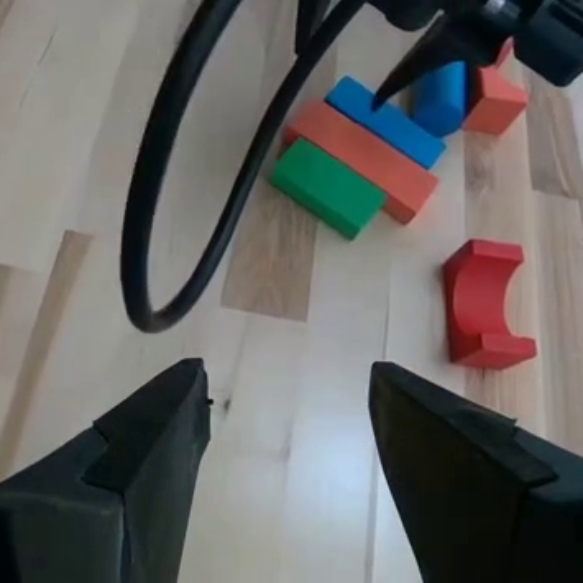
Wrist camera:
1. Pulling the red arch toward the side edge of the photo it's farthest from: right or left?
left
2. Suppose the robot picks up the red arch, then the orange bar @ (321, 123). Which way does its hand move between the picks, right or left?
left
